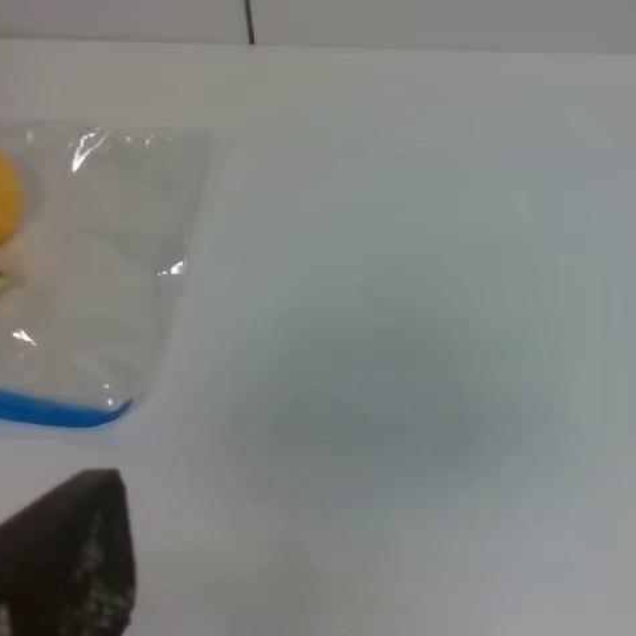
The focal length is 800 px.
fingers to the blue strip near (16, 407) how far ~36.8cm
